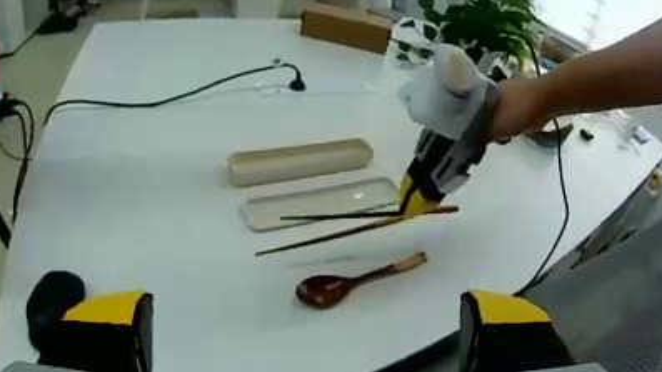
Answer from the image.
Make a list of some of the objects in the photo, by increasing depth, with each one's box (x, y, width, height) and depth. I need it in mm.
black computer mouse: [27, 270, 60, 82], 266 mm
brown wooden spoon: [295, 252, 132, 57], 354 mm
brown cardboard box: [300, 3, 92, 52], 1129 mm

